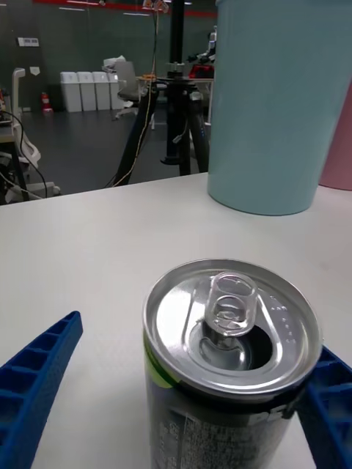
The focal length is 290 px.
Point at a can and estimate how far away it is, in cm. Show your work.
Pixel: (225, 363)
Opposite edges: (146, 363), (315, 363)
Size in pixels = 315 - 146 = 169 px
Physical size: about 4.7 cm
Depth = focal length * physical size / size in pixels = 290 * 4.7 / 169 = 8.1 cm
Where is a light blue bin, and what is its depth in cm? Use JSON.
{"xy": [280, 90], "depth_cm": 28.3}
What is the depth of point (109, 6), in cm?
570.0
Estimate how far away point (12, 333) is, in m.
0.20
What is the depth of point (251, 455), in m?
0.08
